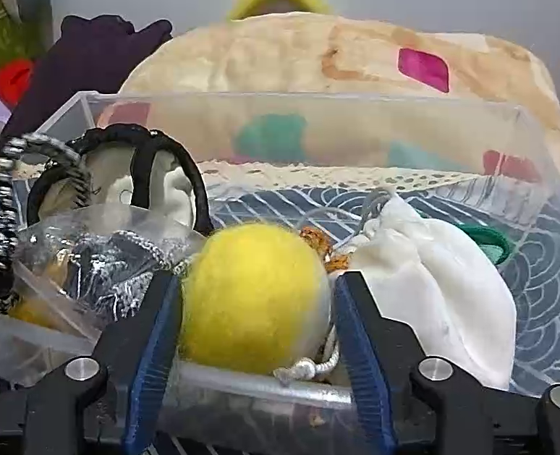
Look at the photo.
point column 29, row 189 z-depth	205 mm.
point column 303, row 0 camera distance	1306 mm.
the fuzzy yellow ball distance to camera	118 mm.
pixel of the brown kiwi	Can't see any brown kiwi.
